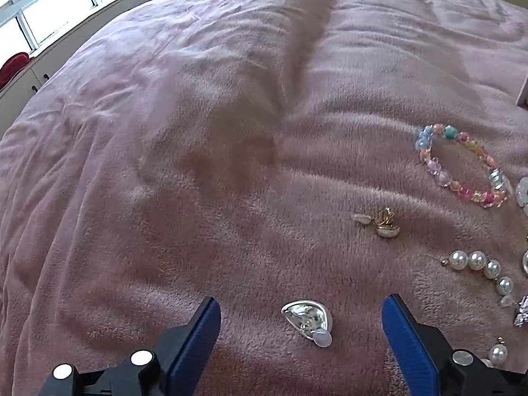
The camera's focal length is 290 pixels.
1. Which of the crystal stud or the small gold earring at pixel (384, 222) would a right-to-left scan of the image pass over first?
The crystal stud
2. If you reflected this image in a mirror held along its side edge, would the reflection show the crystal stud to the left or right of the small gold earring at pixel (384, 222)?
Left
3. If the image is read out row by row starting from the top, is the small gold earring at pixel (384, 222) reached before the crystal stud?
Yes
